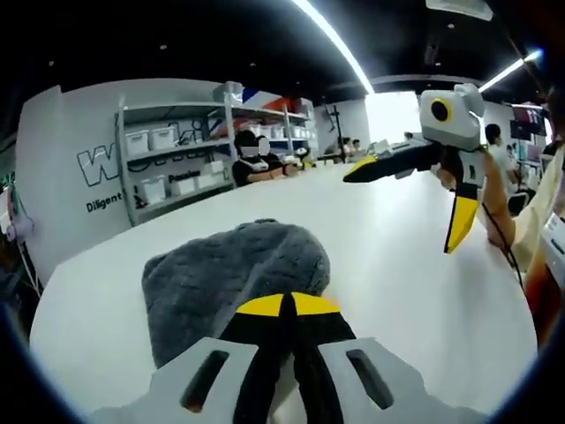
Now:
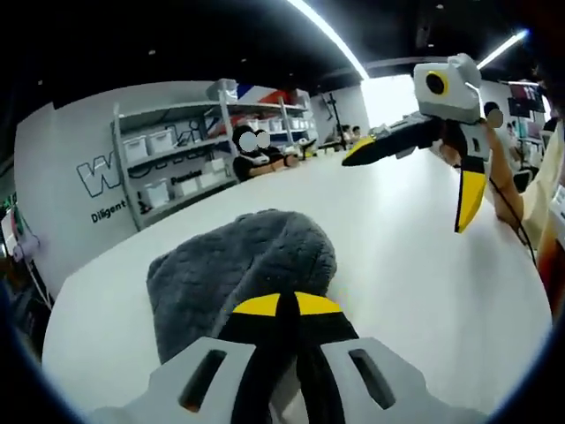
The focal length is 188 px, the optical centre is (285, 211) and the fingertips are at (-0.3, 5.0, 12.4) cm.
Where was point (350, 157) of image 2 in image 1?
[352, 174]
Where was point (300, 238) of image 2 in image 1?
[299, 250]
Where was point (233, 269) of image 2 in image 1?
[233, 277]
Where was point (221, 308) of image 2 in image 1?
[216, 313]
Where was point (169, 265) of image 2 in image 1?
[167, 266]
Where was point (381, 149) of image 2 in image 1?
[382, 169]
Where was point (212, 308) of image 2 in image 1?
[208, 313]
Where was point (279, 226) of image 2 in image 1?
[279, 238]
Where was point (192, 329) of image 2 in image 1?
[188, 332]
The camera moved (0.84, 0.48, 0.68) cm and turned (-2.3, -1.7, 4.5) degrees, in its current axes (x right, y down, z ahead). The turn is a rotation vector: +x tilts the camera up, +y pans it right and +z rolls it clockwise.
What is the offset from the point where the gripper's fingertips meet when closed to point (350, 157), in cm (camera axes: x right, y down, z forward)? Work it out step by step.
In image 1: (352, 174)
Lens distortion: small
With the camera's turn undone = (352, 174) rotated by (2.3, 1.7, -4.5) degrees = (356, 160)
Parallax in x = 356 - 350 = 6 px, too small to triangulate
Depth by eye ≈ 21.1 cm
Right of the camera ≈ 7.9 cm
Down from the camera ≈ -6.6 cm
From the fingertips = (right, down, depth) - fingertips = (7.9, -6.6, 21.1) - (-0.3, 5.0, 12.4) = (8.2, -11.6, 8.7) cm
Between the fingers? no
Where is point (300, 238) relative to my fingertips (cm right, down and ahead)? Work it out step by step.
In image 1: (299, 250)
Lens distortion: small
With the camera's turn undone = (299, 250) rotated by (2.3, 1.7, -4.5) degrees = (307, 241)
Parallax in x = 307 - 300 = 7 px, too small to triangulate
Depth by eye ≈ 14.2 cm
Right of the camera = (x - centre x) · depth / focal length = (300 - 285) · 14.2 / 188 = 1.1 cm
Down from the camera = (y - centre y) · depth / focal length = (238 - 211) · 14.2 / 188 = 2.0 cm
From the fingertips = (right, down, depth) - fingertips = (1.1, 2.0, 14.2) - (-0.3, 5.0, 12.4) = (1.4, -3.0, 1.8) cm
Between the fingers? no
